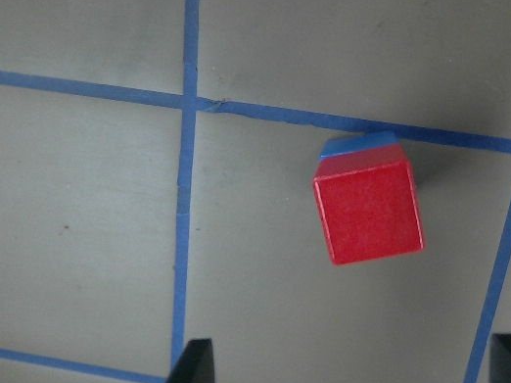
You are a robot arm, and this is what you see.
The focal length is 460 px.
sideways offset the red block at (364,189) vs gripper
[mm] right: 13 millimetres
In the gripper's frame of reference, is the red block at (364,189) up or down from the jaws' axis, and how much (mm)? up: 46 millimetres
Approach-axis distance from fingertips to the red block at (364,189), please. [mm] ~72 millimetres
